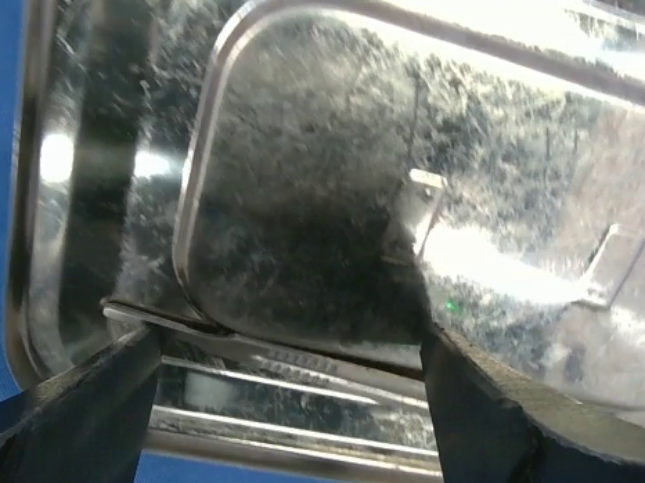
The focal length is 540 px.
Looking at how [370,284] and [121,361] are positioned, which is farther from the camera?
[370,284]

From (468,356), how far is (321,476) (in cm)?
7.8

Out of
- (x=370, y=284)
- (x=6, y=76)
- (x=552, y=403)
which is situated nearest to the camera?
(x=552, y=403)

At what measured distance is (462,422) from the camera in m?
0.110

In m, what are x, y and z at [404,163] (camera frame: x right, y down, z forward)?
(0.020, -0.019, 0.135)

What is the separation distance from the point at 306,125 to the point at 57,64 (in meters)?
0.057

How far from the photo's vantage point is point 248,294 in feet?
0.473

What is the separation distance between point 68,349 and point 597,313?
15.0 centimetres

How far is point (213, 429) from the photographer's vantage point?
0.157m

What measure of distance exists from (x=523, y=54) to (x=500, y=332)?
0.077 meters

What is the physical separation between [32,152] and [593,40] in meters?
0.134

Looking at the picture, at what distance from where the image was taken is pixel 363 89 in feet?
0.417

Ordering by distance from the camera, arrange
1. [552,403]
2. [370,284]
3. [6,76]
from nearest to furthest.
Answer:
[552,403] → [6,76] → [370,284]

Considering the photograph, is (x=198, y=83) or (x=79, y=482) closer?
(x=79, y=482)

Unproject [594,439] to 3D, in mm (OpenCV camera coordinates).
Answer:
(37, 27, 73)

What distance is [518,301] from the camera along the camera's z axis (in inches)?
6.01

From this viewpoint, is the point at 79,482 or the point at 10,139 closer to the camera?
the point at 79,482

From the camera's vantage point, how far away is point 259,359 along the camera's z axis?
0.152 metres

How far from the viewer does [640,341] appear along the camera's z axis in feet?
0.530

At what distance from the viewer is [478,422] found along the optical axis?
0.326ft

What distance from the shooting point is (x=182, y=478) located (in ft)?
0.544

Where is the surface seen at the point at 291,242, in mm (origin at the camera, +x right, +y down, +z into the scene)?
(-8, 0, 140)

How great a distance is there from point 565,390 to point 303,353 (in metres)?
0.083
